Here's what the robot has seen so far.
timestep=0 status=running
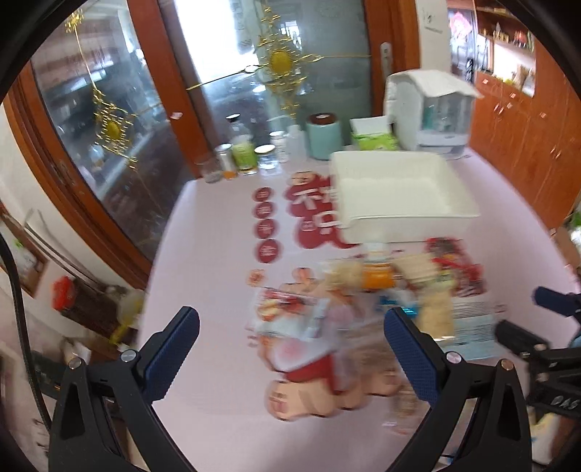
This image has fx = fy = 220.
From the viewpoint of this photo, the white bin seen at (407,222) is 35.8 cm away.
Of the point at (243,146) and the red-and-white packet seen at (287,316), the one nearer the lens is the red-and-white packet seen at (287,316).
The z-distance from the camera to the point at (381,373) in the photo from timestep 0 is 27.4 cm.
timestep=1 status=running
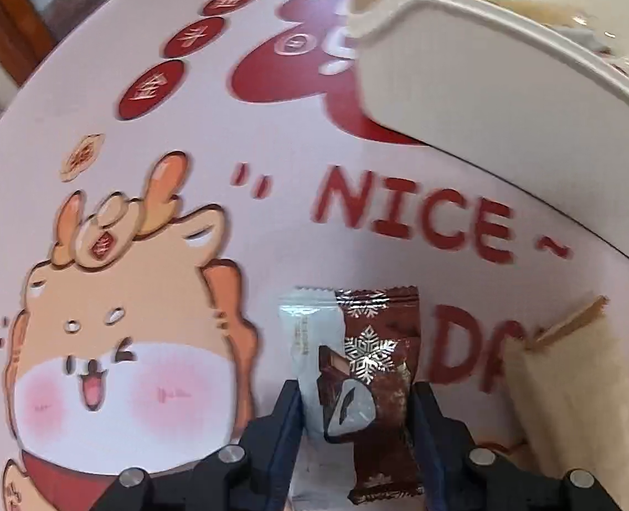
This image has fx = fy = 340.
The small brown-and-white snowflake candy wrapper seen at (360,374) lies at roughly 10.0 cm from the camera.
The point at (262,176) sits 15.6 cm from the camera.
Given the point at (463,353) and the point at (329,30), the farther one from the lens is the point at (329,30).
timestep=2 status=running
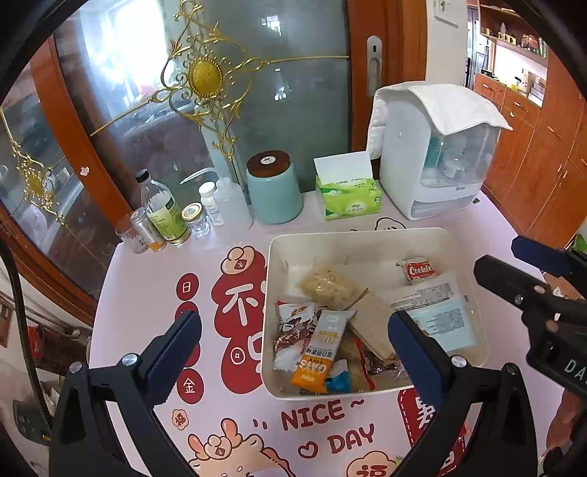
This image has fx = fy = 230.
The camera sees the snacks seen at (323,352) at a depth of 25.8 cm.
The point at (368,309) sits 28.7 cm from the camera.
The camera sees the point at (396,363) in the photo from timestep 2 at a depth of 22.9 cm.
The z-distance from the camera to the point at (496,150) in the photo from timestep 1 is 12.6 cm.
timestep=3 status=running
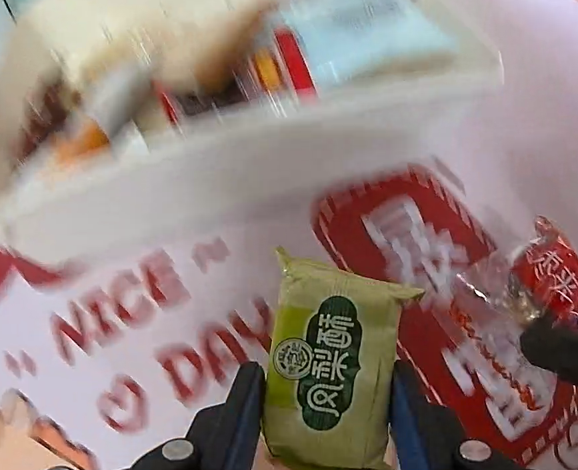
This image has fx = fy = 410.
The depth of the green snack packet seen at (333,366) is 9.7 cm.
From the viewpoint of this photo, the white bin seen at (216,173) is 20.1 cm away.
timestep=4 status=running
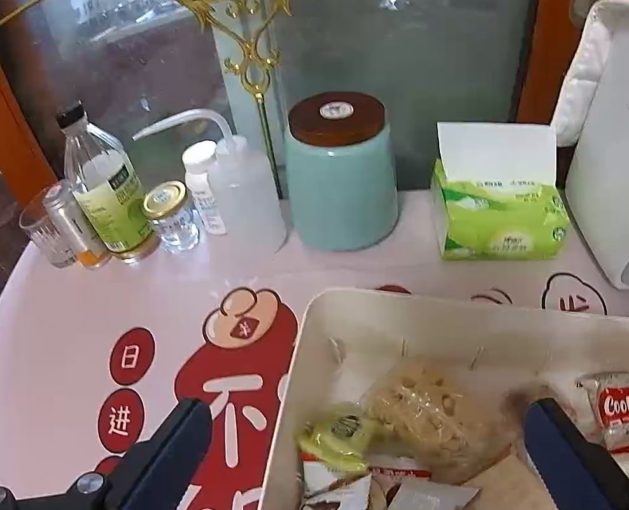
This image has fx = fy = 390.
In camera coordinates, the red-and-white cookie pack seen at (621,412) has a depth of 21.5 cm.
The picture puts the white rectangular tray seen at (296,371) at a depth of 22.7 cm.
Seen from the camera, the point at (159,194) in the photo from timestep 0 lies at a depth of 80.4 cm.
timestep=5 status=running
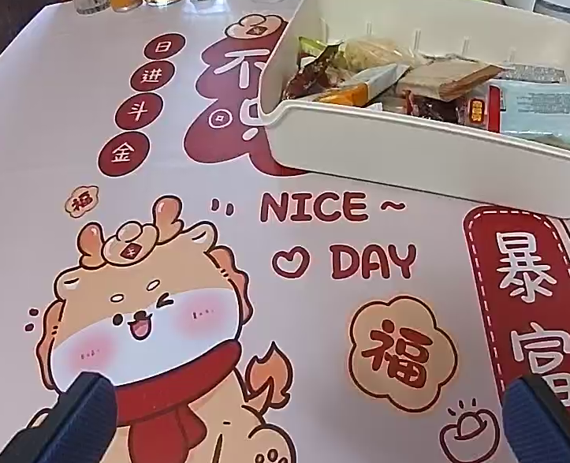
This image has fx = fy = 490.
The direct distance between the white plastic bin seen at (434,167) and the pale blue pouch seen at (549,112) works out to 11.4 cm.
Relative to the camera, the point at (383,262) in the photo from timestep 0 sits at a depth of 35.3 cm.
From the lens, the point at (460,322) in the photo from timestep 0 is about 26.2 cm away.
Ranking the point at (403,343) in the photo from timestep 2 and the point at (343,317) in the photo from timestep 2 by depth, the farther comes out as the point at (343,317) in the photo from timestep 2.
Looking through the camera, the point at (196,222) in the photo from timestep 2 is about 45.4 cm away.
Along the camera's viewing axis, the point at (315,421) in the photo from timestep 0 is 24.6 cm out.
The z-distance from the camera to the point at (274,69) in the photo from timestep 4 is 36.8 cm.
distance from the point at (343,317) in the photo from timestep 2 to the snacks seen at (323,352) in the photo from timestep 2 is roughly 5.8 cm
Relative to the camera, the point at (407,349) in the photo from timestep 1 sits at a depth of 10.2 cm.
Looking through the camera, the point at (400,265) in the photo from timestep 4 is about 37.1 cm away.
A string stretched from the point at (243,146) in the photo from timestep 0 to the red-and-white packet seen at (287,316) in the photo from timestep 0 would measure 48.7 cm.
